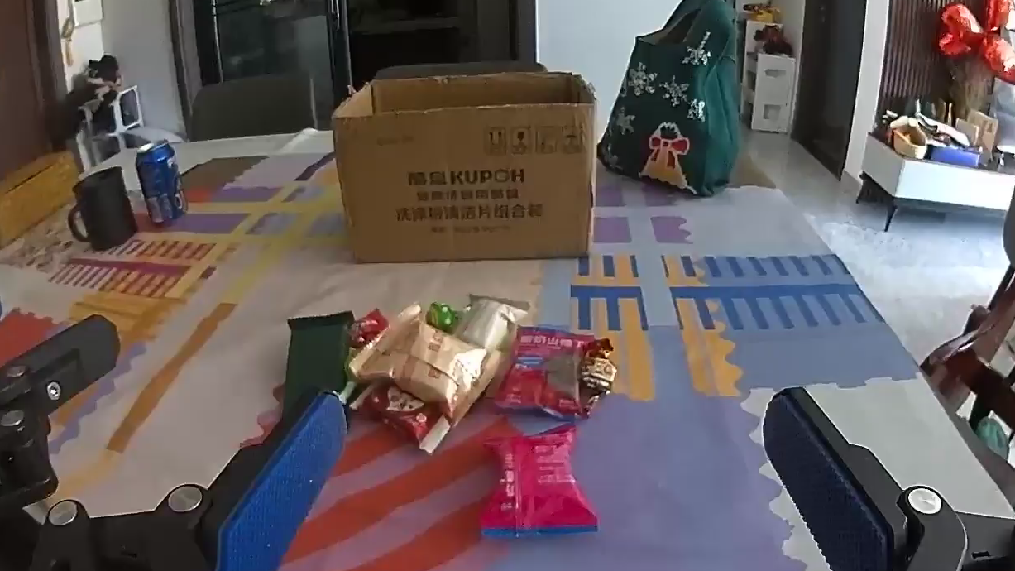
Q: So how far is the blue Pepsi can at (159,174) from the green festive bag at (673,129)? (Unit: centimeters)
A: 67.1 centimeters
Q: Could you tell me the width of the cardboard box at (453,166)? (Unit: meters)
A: 0.226 meters
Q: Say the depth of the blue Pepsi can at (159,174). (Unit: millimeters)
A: 526 millimeters
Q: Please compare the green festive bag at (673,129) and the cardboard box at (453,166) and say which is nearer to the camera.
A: The cardboard box
